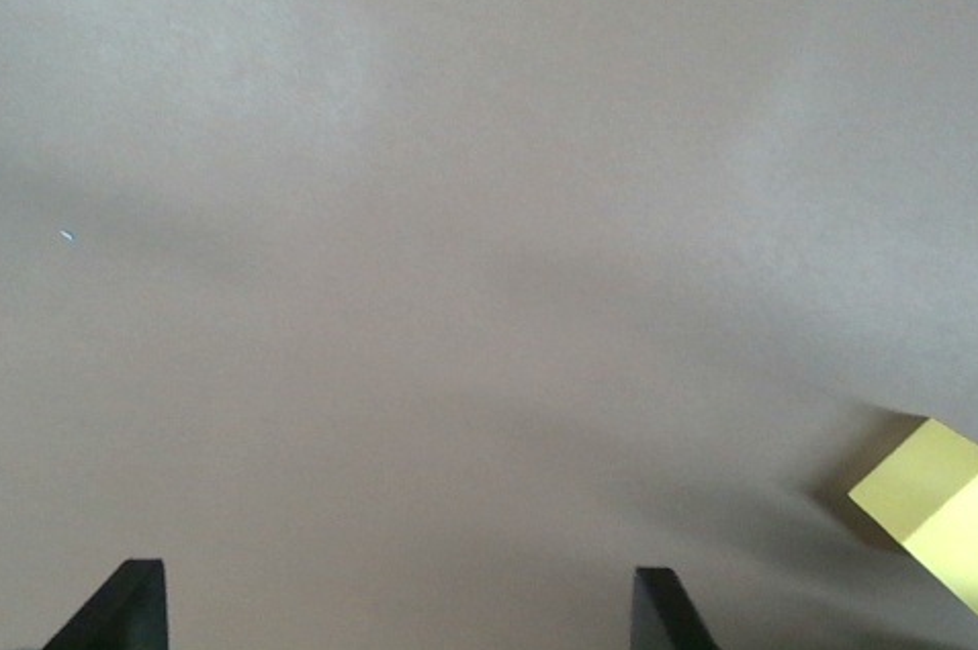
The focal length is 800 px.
[request] Is the fingertip distance to the yellow block near (946, 497) shorter than 200 mm?
[reply] no
